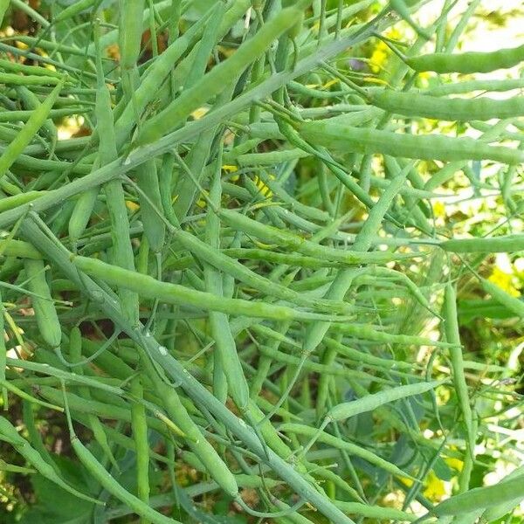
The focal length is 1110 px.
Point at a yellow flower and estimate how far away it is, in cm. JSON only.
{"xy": [504, 281], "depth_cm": 47.6}
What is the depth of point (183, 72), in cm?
25.6
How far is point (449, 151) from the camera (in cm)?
22.5
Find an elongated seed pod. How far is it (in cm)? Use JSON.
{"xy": [113, 188], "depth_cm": 25.4}
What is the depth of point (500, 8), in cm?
53.4
